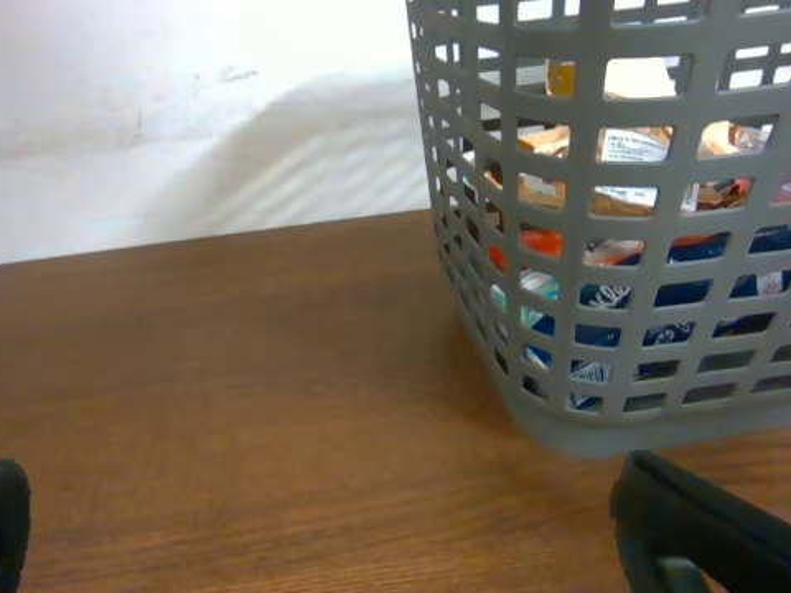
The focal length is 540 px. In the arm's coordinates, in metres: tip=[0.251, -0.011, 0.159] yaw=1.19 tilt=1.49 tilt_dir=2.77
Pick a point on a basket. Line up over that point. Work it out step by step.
Basket: pixel (646, 126)
Where the gripper would land: below the picture
Gap right in the picture ≈ 0.104 m
Gap up in the picture ≈ 0.118 m
Picture right, in the arm's axes = (cos(yaw), sin(yaw)) = (cos(1.19), sin(1.19)) = (0.372, 0.928)
Picture up, in the arm's axes = (-sin(yaw), cos(yaw)) = (-0.928, 0.372)
Move = gap right × picture right + gap up × picture up = 0.104 × (0.372, 0.928) + 0.118 × (-0.928, 0.372) = (-0.071, 0.140) m
Goal = tip + move = (0.251, -0.011) + (-0.071, 0.140) = (0.180, 0.129) m
Distance to move = √((-0.071)² + 0.140²) = 0.157 m
Lined up to begin with (within 0.02 m)? 0.157 ≥ 0.02, so no
